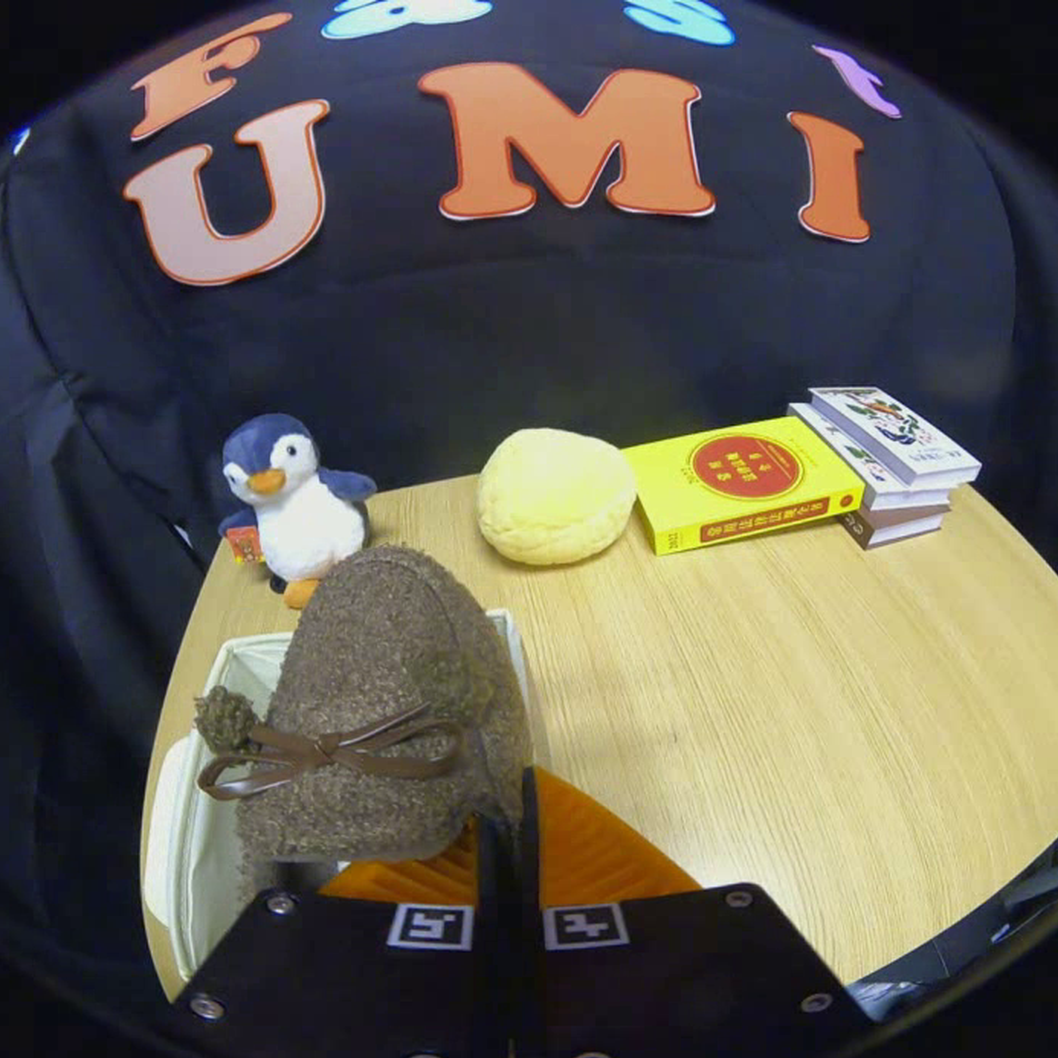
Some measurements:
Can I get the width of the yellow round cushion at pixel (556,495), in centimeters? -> 15.5 centimeters, roughly.
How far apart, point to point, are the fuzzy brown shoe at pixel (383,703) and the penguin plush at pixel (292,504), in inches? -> approx 16.2 inches
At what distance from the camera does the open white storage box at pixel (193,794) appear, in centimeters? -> Approximately 19.8 centimeters.
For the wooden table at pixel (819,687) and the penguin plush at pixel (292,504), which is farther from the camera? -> That would be the penguin plush.
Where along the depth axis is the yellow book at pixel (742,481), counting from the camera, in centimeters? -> I'd say 51.6 centimeters.
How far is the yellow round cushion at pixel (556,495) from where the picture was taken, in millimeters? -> Roughly 455 millimeters from the viewpoint.
